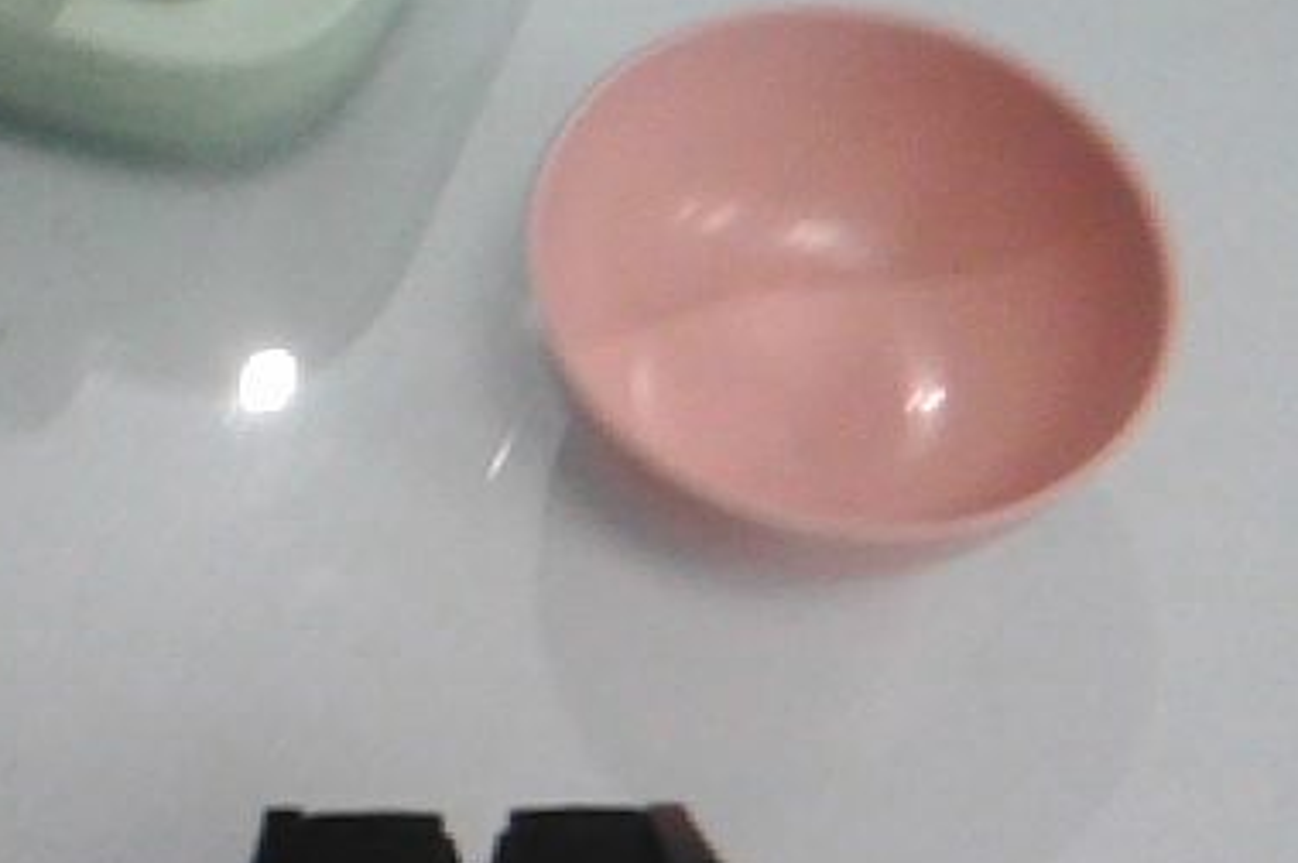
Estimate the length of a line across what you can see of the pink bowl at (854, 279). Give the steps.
Physical span ≈ 13.2 cm
Edge pixels: (541, 174), (1158, 379)
Span in pixels = sqrt((1158 - 541)^2 + (379 - 174)^2) = 650 px
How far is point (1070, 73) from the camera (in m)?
0.466
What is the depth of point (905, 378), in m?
0.392
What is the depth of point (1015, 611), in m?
0.379
